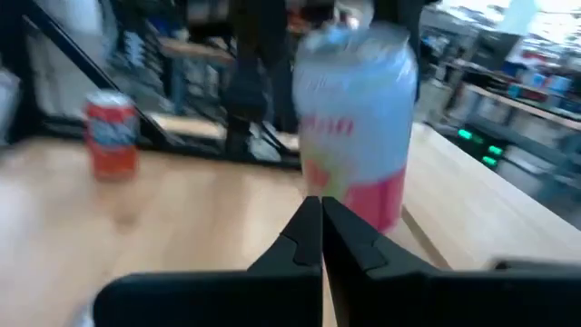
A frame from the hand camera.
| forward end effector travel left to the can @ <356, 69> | 0.046 meters |
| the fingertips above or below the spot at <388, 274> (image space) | above |
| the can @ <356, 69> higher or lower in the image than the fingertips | higher |
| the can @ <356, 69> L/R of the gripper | right |
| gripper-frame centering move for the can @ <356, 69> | 0.020 meters to the right / 0.048 meters up |
